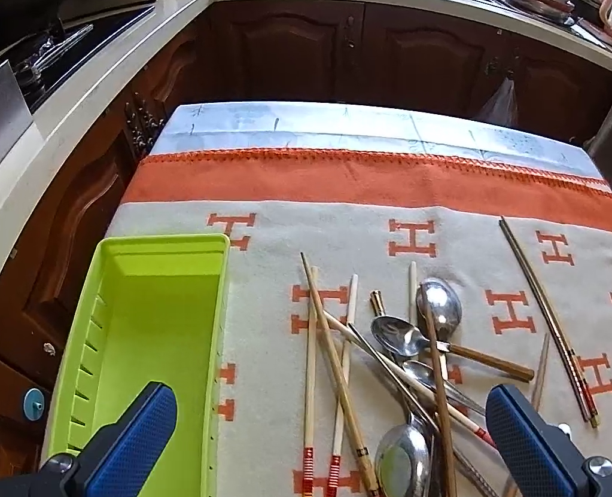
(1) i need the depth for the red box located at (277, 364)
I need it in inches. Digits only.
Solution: not in frame
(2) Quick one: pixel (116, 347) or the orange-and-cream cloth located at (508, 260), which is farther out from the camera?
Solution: orange-and-cream cloth located at (508, 260)
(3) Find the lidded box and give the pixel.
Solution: not in view
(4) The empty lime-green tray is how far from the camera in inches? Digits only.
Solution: 10.4
